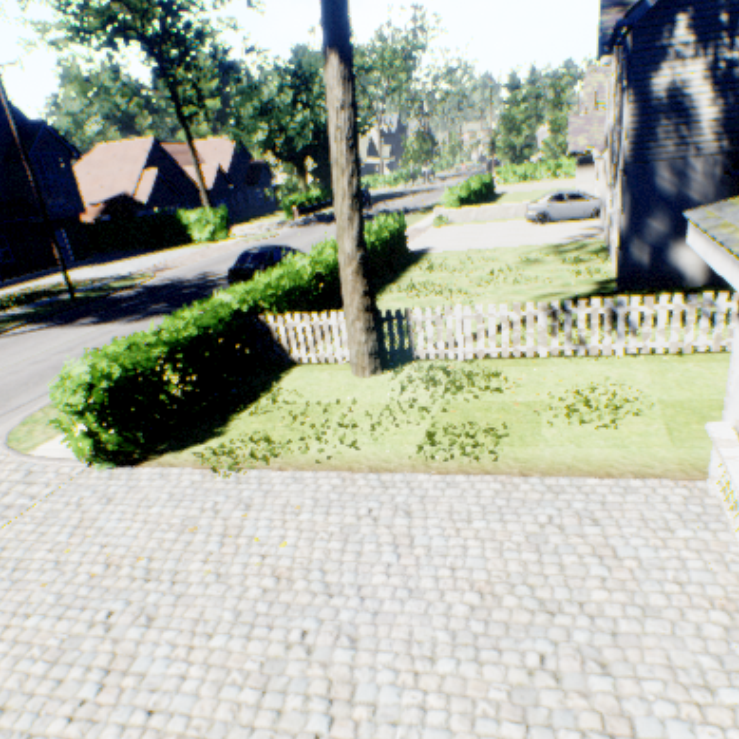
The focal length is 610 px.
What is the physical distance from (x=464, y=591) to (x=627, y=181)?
15189mm

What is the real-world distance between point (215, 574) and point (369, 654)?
2.59 m

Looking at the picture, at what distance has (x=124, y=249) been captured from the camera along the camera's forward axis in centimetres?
5030

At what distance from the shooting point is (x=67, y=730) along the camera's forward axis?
546 cm

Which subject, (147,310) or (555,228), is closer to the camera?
(147,310)

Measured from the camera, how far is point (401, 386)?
13041 millimetres

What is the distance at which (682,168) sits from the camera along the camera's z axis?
57.3ft

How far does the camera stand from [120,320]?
24023mm

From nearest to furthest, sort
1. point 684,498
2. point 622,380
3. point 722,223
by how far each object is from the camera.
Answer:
point 722,223, point 684,498, point 622,380

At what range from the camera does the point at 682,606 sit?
5864 millimetres

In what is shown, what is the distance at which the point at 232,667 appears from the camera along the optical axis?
19.5ft

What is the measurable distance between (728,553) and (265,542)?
227 inches

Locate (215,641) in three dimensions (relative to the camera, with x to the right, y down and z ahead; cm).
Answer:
(-167, 298, 635)

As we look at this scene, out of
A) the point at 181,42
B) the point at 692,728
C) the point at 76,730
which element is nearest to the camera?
the point at 692,728

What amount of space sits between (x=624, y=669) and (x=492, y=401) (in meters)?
6.89

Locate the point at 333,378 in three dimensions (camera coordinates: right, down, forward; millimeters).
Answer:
(-803, 312, 14301)

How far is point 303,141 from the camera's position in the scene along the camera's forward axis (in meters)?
63.5

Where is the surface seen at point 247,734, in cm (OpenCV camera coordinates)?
(-109, 330, 512)

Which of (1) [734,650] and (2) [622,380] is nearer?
(1) [734,650]

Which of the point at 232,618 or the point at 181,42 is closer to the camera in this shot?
the point at 232,618

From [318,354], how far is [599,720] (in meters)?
11.6

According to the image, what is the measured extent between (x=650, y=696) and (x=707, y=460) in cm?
471

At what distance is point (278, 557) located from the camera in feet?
25.3
